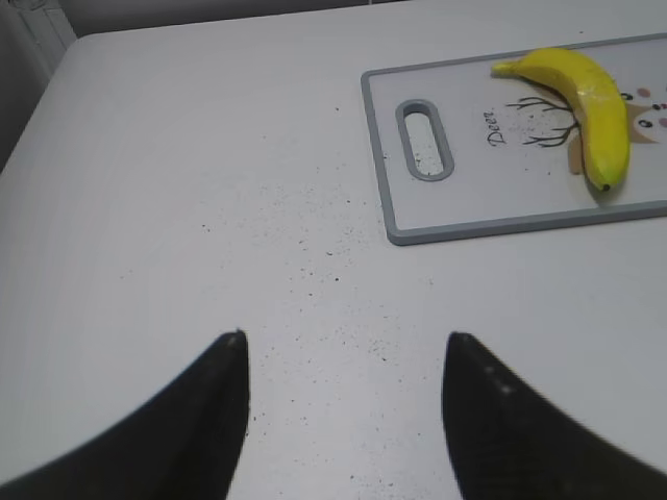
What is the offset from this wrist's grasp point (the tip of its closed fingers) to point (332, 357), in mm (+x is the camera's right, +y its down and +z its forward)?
(-5, 52, 233)

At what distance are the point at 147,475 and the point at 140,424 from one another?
1.5 centimetres

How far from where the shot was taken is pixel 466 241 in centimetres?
40.2

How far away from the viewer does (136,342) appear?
0.374 m

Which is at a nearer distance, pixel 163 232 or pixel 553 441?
pixel 553 441

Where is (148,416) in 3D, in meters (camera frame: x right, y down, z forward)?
(-0.030, 0.028, 0.081)

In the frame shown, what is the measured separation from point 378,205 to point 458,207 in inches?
2.56

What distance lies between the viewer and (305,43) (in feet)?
1.937

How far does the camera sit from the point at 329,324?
14.50 inches

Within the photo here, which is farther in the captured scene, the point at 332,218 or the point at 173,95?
the point at 173,95

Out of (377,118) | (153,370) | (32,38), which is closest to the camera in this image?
(153,370)

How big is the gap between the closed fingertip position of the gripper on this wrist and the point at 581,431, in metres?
0.054

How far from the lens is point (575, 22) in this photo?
56.6 centimetres

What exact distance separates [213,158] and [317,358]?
0.231 meters

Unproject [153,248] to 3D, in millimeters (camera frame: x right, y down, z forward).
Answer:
(-152, 11, 426)

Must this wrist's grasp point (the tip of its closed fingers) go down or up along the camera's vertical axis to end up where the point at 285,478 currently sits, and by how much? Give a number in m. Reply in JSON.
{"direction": "down", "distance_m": 0.114}

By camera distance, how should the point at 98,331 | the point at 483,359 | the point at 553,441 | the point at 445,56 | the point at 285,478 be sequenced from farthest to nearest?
1. the point at 445,56
2. the point at 98,331
3. the point at 285,478
4. the point at 483,359
5. the point at 553,441

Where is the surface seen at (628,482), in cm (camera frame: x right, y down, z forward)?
(3.7, 3.1, 6.5)

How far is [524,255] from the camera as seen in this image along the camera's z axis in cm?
38.9

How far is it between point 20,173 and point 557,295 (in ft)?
1.611

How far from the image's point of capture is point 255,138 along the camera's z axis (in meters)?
0.499

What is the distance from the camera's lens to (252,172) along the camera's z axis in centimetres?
47.0

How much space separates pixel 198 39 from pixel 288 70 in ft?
0.445

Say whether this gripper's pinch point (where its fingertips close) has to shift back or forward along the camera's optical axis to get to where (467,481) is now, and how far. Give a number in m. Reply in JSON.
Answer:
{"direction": "back", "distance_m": 0.017}

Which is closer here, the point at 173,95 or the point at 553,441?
the point at 553,441

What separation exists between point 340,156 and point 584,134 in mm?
206

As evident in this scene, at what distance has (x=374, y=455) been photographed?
1.025ft
